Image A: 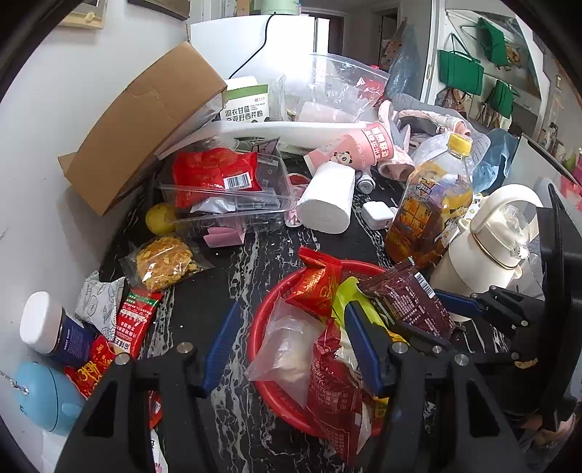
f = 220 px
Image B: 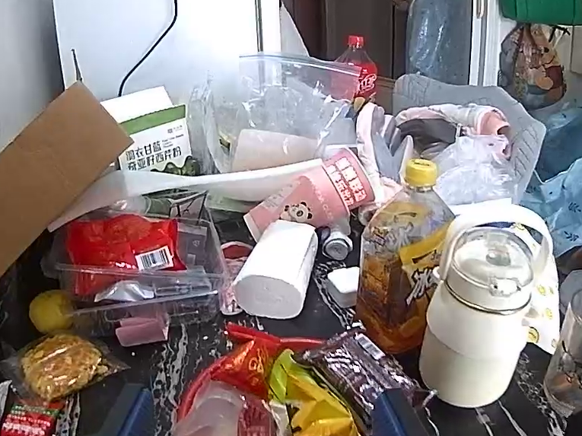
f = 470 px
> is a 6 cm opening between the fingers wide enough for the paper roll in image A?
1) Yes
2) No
2
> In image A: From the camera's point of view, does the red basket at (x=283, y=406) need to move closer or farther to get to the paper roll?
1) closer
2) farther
2
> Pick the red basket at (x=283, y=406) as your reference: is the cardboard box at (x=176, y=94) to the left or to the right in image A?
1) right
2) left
2
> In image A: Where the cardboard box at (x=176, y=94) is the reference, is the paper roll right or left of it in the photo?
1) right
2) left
1
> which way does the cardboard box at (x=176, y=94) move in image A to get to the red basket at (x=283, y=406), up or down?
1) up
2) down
2
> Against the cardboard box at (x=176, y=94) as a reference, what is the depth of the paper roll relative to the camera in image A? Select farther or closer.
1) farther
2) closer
1
